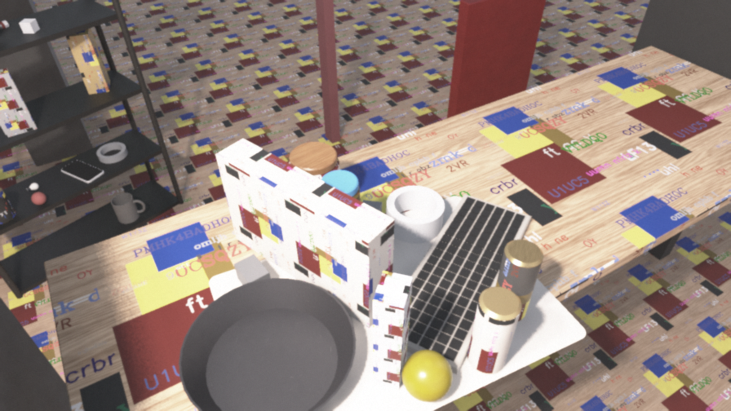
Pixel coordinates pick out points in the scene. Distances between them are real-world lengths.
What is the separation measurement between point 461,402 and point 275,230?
0.97 meters

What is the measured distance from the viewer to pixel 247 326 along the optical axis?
2.585ft

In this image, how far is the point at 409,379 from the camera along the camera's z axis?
2.201 feet

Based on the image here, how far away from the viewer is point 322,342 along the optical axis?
76.5cm

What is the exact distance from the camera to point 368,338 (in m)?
0.78

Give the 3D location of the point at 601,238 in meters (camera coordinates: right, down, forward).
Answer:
(0.421, 0.059, 0.927)

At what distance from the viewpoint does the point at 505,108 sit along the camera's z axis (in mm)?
1258

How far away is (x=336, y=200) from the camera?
725 mm

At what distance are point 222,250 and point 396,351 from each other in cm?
40.3

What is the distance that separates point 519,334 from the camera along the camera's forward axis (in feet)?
2.55

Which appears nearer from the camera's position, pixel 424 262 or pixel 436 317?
pixel 436 317

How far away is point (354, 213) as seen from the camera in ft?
2.31

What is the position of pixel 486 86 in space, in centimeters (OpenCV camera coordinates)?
(55.0, -53.9, 236.6)

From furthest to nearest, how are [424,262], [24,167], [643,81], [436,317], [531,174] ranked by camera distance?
[24,167]
[643,81]
[531,174]
[424,262]
[436,317]

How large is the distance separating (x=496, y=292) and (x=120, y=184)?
6.670 feet

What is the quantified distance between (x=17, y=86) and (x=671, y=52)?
2432mm

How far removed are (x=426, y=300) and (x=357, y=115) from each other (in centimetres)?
196.8

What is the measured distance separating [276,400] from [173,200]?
1.64 meters

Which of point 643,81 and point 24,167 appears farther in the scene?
point 24,167

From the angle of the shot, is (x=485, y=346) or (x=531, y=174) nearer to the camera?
(x=485, y=346)

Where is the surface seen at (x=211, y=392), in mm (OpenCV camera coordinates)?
(-209, 255, 708)

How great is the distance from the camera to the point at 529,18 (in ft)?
7.40

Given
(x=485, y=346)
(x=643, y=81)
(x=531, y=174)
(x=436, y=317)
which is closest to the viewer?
(x=485, y=346)
